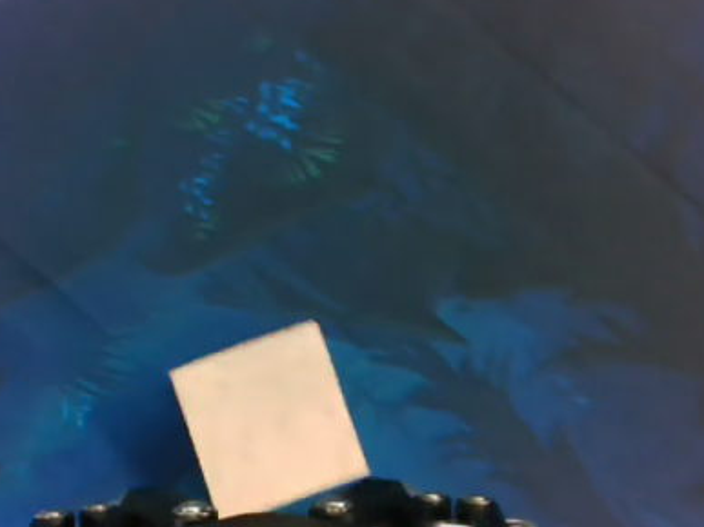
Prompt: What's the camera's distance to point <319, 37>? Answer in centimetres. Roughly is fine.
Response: 38 centimetres

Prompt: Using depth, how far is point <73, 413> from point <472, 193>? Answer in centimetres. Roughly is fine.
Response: 21 centimetres

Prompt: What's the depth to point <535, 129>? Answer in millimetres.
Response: 396 millimetres

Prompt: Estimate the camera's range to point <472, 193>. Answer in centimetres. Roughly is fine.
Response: 39 centimetres

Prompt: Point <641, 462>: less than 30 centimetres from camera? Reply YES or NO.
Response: NO

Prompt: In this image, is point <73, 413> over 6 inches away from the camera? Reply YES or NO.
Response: YES

